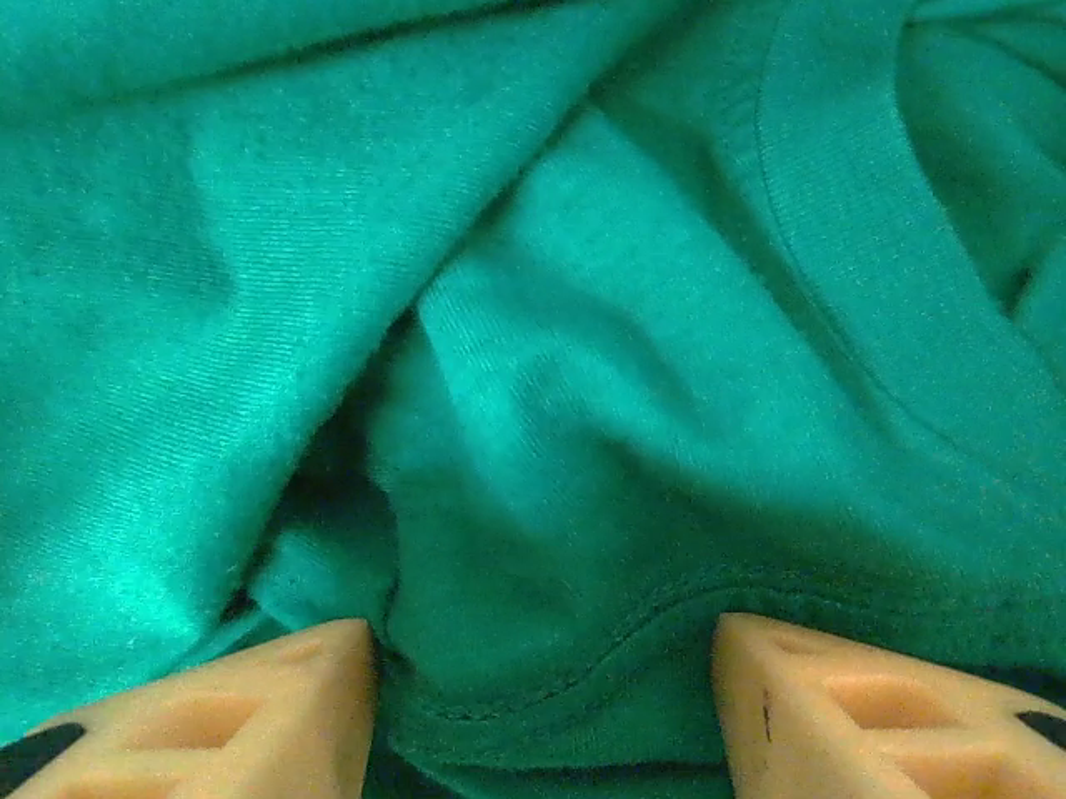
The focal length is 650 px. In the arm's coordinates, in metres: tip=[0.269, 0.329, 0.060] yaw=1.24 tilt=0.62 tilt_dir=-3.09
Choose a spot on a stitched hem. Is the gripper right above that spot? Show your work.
Stitched hem: pixel (550, 689)
Spot straight below the gripper: (546, 646)
Offset right in the image ≈ 0.001 m
Offset up in the image ≈ -0.005 m
Image right, in the arm's axes = (cos(yaw), sin(yaw)) = (cos(1.24), sin(1.24)) = (0.325, 0.946)
Image up, in the arm's axes = (-sin(yaw), cos(yaw)) = (-0.946, 0.325)
Move = offset right * image right + offset up * image up = 0.001 * (0.325, 0.946) + (-0.005) * (-0.946, 0.325) = (0.005, -0.001) m
New position = tip + move = (0.269, 0.329) + (0.005, -0.001) = (0.274, 0.328) m
Distance to move = sqrt(0.005^2 + (-0.001)^2) = 0.005 m
Lined up (within 0.02 m)? 0.005 < 0.02, so yes
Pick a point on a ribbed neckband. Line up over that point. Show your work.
Ribbed neckband: pixel (833, 250)
Spot straight below the gripper: (546, 646)
Offset right in the image ≈ 0.042 m
Offset up in the image ≈ 0.054 m
Image right, in the arm's axes = (cos(yaw), sin(yaw)) = (cos(1.24), sin(1.24)) = (0.325, 0.946)
Image up, in the arm's axes = (-sin(yaw), cos(yaw)) = (-0.946, 0.325)
Move = offset right * image right + offset up * image up = 0.042 * (0.325, 0.946) + 0.054 * (-0.946, 0.325) = (-0.037, 0.057) m
New position = tip + move = (0.269, 0.329) + (-0.037, 0.057) = (0.232, 0.386) m
Distance to move = sqrt((-0.037)^2 + 0.057^2) = 0.068 m
Lined up already (within 0.02 m)? 0.068 >= 0.02, so no
